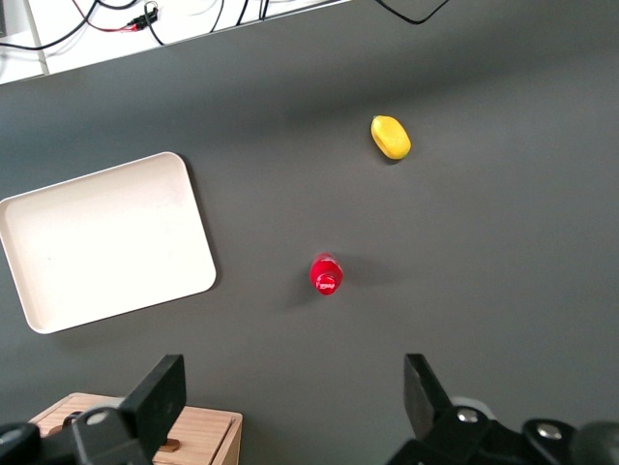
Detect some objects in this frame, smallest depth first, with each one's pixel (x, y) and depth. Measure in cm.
1. red bottle: [326, 274]; 53.8 cm
2. wooden box: [205, 436]; 62.2 cm
3. yellow mango: [388, 133]; 65.7 cm
4. white rectangular tray: [126, 237]; 69.3 cm

